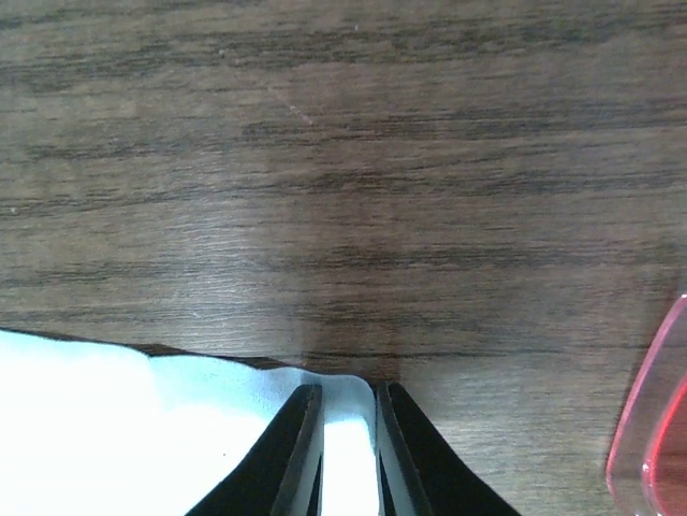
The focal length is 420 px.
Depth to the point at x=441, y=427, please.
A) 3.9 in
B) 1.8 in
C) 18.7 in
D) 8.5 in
A
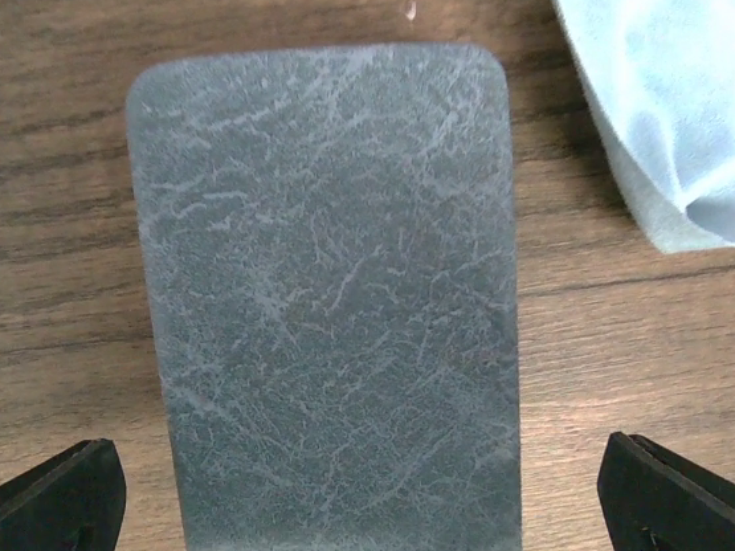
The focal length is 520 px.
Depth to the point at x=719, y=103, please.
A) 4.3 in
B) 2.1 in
A
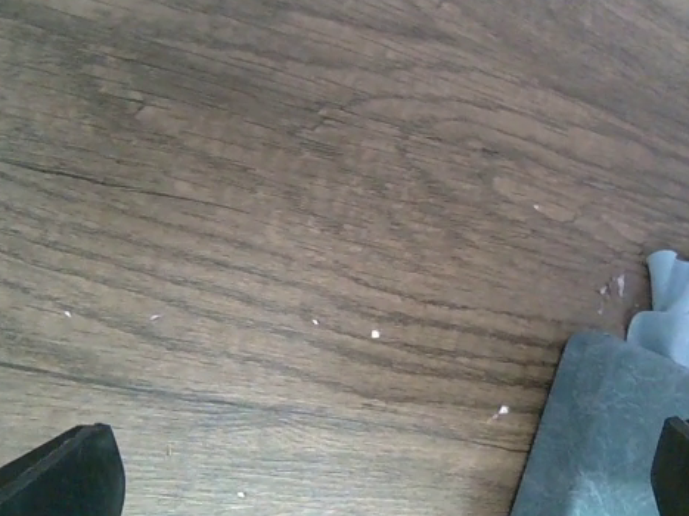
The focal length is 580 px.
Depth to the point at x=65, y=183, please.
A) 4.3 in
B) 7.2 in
B
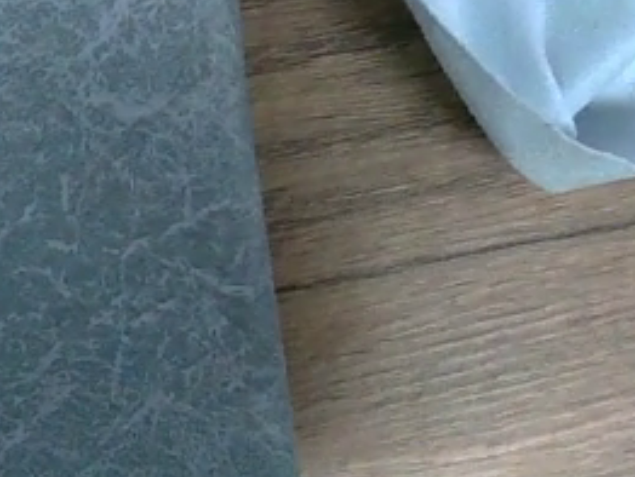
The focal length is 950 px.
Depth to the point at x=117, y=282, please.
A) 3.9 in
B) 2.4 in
A
